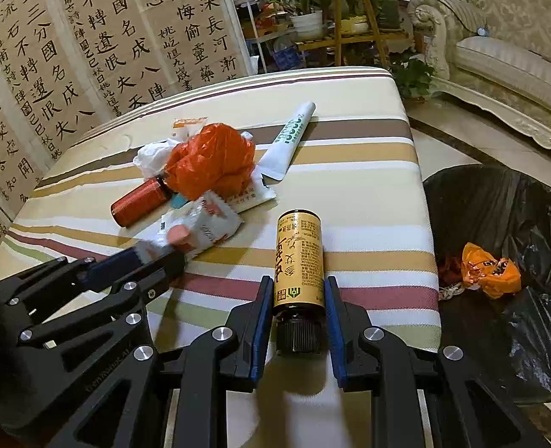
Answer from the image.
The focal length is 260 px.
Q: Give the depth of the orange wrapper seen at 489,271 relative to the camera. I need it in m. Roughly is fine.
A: About 0.22 meters.
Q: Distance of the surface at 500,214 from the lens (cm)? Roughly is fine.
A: 23 centimeters.
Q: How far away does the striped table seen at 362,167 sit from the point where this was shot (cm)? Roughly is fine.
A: Around 17 centimeters.
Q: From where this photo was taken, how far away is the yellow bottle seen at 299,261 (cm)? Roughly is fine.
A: 11 centimeters.
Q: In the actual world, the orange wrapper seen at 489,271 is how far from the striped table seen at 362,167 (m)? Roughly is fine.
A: Looks like 0.21 meters.
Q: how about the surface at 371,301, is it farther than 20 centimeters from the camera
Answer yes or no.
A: no
